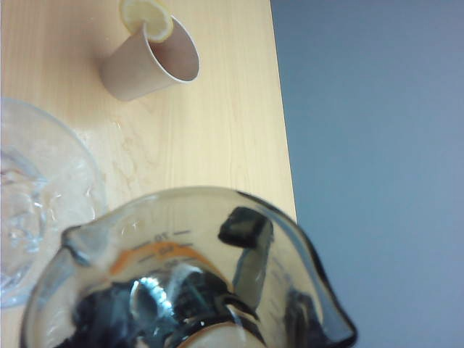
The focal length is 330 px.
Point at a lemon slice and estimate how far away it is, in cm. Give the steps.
Location: (152, 12)
Endpoints: (122, 21), (172, 21)
Apparent size = 172 - 122 = 50 px
Actual size ≈ 4.7 cm
Distance = focal length × actual size / apparent size = 330 × 4.7 / 50 = 31.0 cm
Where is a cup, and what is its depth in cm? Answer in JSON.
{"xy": [142, 67], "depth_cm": 32.8}
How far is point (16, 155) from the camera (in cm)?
28.5
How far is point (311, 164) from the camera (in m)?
0.687
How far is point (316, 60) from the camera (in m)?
0.714
